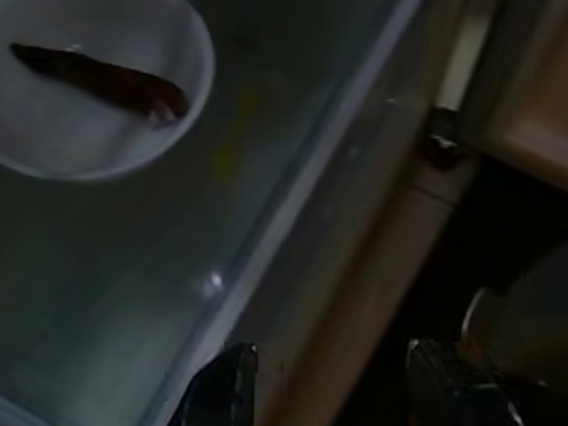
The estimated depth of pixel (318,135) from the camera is 17.8 inches.
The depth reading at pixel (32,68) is 17.7 inches.
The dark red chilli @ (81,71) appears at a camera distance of 17.7 inches.
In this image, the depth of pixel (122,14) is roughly 18.0 inches.
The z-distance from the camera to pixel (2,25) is 17.5 inches.
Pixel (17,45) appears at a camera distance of 17.5 inches.
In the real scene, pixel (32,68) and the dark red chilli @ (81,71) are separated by 1.1 inches, point to point.
